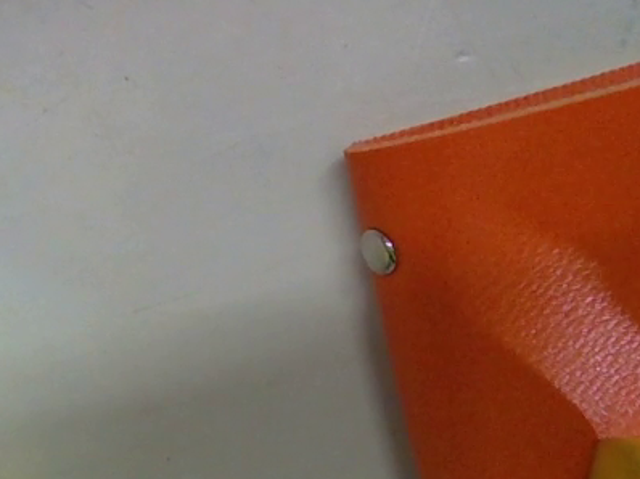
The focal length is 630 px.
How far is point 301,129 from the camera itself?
0.290 ft

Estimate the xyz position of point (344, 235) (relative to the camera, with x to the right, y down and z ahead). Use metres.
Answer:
(0.003, -0.001, 0.093)

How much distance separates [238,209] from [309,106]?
0.017 meters

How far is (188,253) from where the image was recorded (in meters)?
0.089

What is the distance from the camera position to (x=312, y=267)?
9.3cm

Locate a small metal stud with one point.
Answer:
(378, 251)

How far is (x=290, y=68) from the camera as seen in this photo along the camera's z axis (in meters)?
0.087

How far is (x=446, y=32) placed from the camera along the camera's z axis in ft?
0.294

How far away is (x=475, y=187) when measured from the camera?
0.081 m

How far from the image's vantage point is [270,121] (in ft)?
0.287

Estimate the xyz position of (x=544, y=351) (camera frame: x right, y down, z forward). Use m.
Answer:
(0.029, 0.015, 0.087)

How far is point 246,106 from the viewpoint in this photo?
8.7 cm

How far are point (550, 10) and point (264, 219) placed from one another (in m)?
0.050

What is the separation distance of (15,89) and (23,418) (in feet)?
0.156

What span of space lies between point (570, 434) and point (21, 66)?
90 mm
